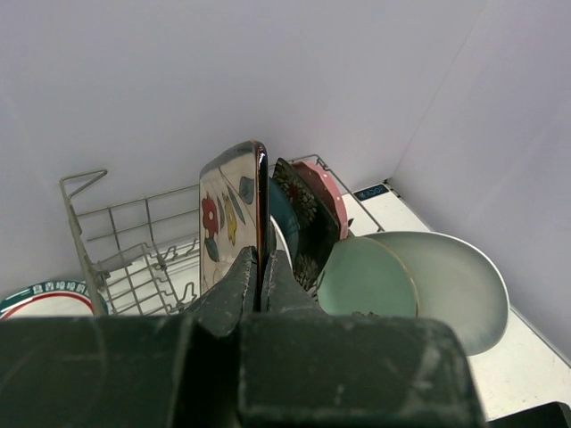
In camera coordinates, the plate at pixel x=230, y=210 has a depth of 17.5 centimeters.
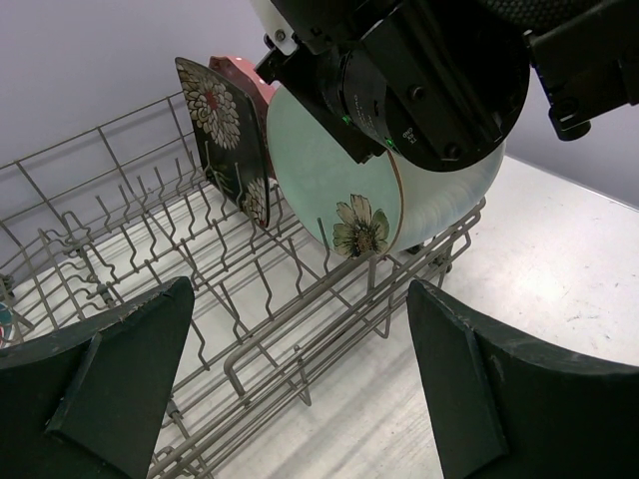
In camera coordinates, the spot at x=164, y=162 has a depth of 63.9 centimeters.
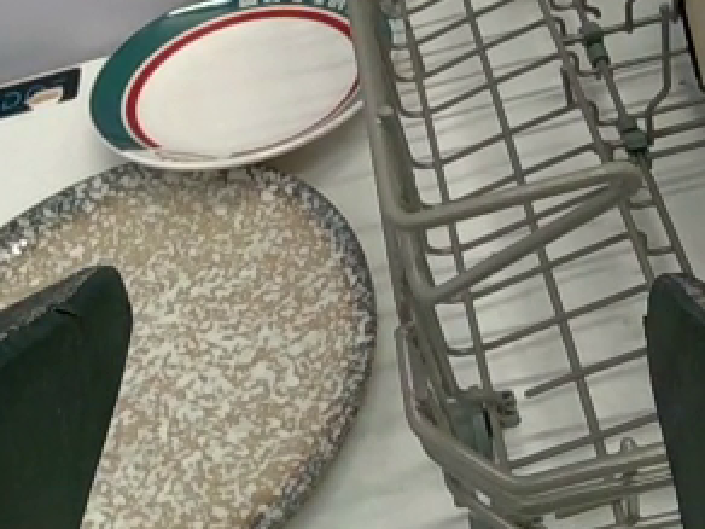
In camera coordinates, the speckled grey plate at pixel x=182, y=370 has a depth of 50.8 centimeters.
